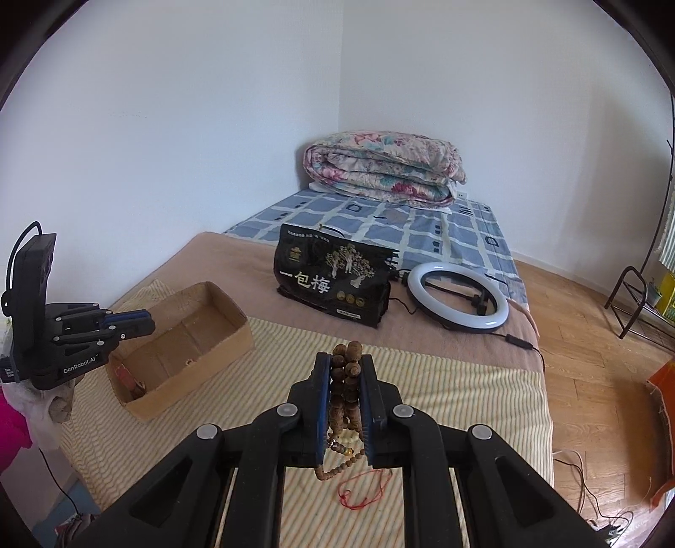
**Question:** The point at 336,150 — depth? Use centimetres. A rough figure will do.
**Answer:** around 106 cm

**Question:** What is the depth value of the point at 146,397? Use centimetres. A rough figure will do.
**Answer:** around 27 cm

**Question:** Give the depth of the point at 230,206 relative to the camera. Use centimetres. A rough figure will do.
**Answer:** around 85 cm

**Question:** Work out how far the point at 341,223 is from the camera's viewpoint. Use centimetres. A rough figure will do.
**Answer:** around 89 cm

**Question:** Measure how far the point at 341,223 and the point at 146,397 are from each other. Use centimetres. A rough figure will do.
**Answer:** around 79 cm

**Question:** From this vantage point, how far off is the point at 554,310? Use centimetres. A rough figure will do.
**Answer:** around 106 cm

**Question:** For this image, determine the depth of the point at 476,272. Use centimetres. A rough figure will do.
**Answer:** around 63 cm

